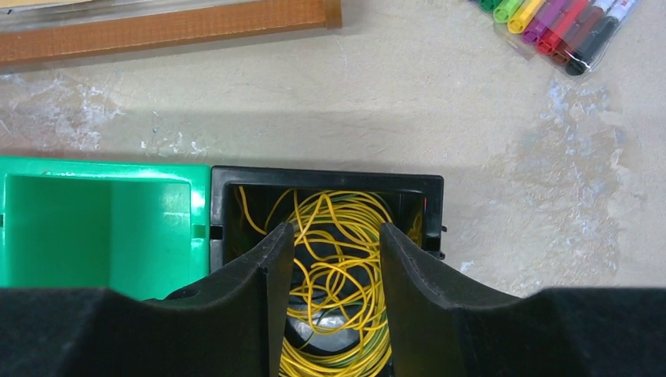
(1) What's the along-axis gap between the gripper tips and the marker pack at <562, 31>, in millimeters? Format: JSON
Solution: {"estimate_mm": 148}
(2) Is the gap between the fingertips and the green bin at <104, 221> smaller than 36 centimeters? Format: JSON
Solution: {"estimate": true}
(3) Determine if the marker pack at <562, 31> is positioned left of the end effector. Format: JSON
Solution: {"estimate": false}
